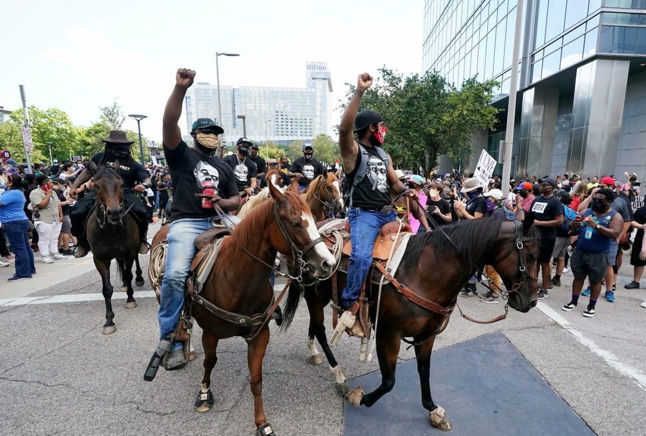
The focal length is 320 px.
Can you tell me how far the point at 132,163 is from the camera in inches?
221

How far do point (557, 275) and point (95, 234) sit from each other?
28.9ft

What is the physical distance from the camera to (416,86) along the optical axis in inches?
784

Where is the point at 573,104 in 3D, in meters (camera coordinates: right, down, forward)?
(12.61, -5.71, 16.31)

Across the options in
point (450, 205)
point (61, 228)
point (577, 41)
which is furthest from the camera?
point (577, 41)

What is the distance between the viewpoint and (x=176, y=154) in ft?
9.82

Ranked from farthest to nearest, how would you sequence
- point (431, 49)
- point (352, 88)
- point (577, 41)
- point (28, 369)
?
1. point (431, 49)
2. point (352, 88)
3. point (577, 41)
4. point (28, 369)

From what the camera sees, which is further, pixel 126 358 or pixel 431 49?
pixel 431 49

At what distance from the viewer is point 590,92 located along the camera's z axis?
15.3 metres

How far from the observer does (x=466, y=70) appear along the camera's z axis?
29.4m

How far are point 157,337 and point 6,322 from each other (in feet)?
8.58

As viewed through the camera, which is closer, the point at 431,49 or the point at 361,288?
the point at 361,288

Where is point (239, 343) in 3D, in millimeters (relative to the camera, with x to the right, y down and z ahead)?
(-1150, 1731, 4461)

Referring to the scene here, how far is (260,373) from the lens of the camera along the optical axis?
2.89m

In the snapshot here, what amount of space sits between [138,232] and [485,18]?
29.9 meters

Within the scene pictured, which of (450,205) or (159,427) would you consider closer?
(159,427)

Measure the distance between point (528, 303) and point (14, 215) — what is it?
9.61m

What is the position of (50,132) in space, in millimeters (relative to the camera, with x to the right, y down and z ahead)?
(-38912, -12249, 46281)

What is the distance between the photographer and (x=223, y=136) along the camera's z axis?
59.5 ft

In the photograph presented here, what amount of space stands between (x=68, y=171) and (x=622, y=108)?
80.0 ft

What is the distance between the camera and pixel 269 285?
285 centimetres

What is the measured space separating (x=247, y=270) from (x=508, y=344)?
3876 mm

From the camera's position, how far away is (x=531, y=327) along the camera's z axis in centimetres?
498
